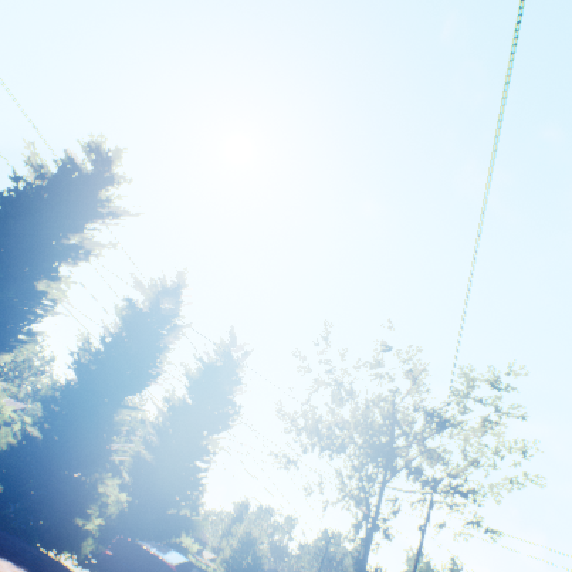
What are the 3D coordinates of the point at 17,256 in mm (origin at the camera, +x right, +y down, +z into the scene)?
(-7153, -747, 11673)

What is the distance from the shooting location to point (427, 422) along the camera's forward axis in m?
31.9

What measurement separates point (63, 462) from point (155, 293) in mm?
6683

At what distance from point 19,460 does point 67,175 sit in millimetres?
8338

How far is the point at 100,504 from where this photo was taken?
13109 mm

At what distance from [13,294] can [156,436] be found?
1073cm

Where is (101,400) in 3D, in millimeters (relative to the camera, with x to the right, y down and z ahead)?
(-6259, 3929, 14635)

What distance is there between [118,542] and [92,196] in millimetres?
9141

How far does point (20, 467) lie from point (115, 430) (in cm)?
306

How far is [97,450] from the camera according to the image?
13.5 m

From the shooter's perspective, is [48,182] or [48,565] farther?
[48,182]

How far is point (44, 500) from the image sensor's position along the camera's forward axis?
1247 cm

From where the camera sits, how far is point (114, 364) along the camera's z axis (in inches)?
612

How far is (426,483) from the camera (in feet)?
104

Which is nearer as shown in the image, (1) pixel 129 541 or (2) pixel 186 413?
(1) pixel 129 541

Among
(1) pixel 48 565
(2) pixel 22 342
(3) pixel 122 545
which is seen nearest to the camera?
(1) pixel 48 565

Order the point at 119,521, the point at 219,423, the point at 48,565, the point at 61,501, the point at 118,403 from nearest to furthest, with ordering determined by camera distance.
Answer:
the point at 48,565 → the point at 61,501 → the point at 118,403 → the point at 119,521 → the point at 219,423

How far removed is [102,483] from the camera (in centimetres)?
1412

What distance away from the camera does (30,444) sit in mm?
13100

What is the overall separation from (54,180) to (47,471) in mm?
8815

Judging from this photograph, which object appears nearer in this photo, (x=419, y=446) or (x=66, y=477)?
(x=66, y=477)

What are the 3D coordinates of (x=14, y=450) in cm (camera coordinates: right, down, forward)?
(-861, 525, 1341)

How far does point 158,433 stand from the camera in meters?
18.9
